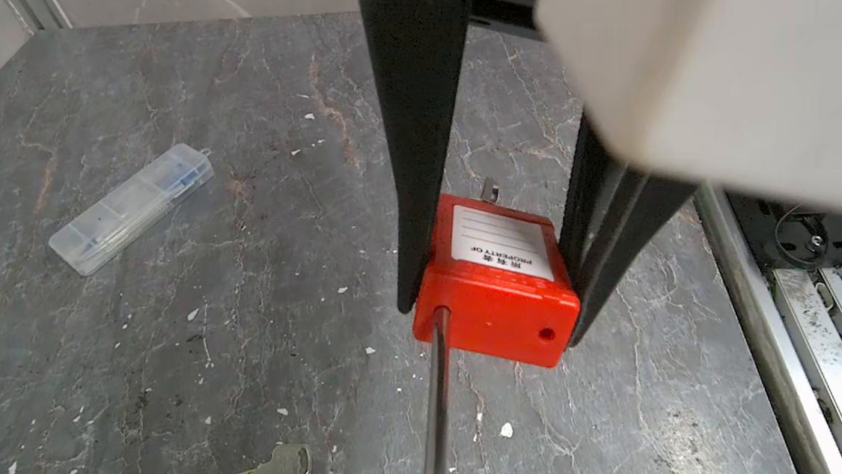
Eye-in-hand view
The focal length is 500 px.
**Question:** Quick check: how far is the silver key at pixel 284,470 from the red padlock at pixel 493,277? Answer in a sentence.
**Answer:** They're about 22 centimetres apart.

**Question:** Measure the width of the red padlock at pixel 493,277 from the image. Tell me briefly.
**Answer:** Looks like 4 centimetres.

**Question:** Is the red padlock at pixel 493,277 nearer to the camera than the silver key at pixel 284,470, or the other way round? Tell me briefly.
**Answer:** The red padlock, by the look of it.

